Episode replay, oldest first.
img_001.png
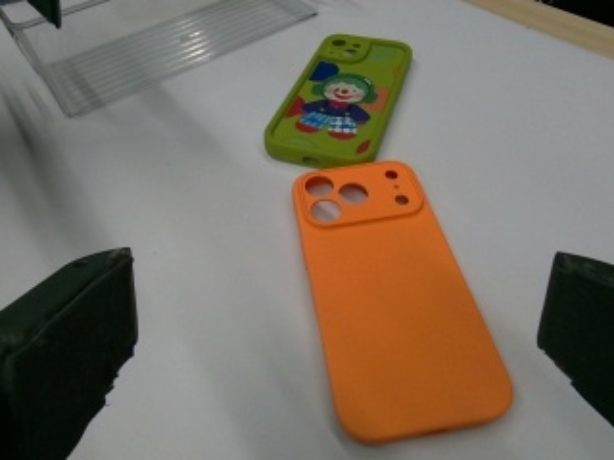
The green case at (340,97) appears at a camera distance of 30.5 cm.
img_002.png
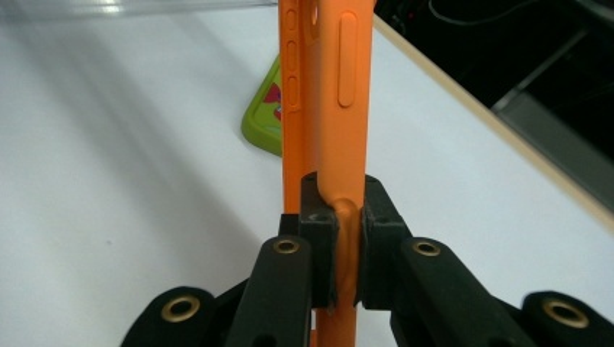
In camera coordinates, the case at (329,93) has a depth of 7.0 cm.
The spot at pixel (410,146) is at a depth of 27.9 cm.
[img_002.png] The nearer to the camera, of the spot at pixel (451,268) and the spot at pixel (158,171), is the spot at pixel (451,268).
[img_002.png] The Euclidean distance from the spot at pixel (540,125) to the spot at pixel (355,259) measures 173.7 cm.
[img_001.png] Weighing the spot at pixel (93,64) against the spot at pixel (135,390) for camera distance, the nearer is the spot at pixel (135,390).
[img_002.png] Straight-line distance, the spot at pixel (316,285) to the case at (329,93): 4.6 cm.
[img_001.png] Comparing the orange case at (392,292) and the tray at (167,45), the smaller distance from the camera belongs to the orange case.
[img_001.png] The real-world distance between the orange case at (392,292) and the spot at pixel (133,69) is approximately 30.3 cm.
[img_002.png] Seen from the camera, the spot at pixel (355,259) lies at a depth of 8.1 cm.
